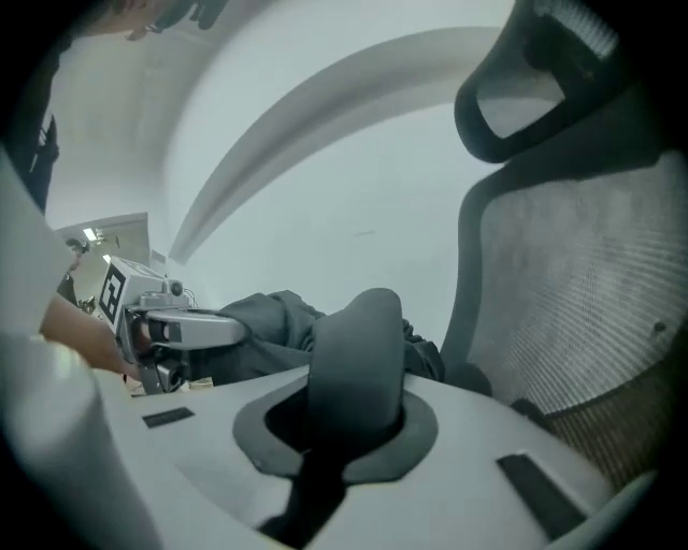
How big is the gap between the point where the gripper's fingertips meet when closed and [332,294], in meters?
0.481

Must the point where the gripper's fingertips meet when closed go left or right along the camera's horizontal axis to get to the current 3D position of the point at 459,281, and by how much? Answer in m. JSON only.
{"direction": "right", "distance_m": 0.231}

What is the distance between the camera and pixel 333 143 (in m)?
0.449

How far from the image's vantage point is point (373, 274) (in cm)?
50.4

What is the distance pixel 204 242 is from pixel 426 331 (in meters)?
1.437

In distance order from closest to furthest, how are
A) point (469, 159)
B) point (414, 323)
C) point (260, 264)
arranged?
point (469, 159), point (414, 323), point (260, 264)

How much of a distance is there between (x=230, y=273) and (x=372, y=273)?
0.866 m

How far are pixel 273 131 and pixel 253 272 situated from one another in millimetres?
634

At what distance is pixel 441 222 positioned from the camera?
1.267ft

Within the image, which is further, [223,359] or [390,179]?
[390,179]

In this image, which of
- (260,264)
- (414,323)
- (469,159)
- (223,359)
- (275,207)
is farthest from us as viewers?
(260,264)

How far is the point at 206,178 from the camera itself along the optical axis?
568 millimetres

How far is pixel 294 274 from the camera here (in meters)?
0.644

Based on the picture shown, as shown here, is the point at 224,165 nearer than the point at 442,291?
No

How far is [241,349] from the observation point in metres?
0.139

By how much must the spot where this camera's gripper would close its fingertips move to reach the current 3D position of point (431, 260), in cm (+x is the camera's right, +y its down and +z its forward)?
(24.9, -9.7, 31.4)

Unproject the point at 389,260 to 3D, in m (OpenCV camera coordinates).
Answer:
(0.134, -0.047, 0.473)

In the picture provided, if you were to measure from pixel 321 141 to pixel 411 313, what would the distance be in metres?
0.647

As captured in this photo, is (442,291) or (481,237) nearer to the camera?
(481,237)

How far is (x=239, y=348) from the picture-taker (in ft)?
0.456

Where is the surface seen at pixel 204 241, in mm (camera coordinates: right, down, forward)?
(-1021, -257, 956)

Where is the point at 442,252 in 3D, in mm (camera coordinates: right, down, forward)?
(267, -64, 403)

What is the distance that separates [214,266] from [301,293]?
2.668 feet

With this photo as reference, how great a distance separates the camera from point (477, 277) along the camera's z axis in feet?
0.785

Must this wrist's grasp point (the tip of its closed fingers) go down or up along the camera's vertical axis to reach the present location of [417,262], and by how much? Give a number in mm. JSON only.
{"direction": "up", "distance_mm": 92}

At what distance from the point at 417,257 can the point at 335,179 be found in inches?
13.87

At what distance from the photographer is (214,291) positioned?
41.53 inches
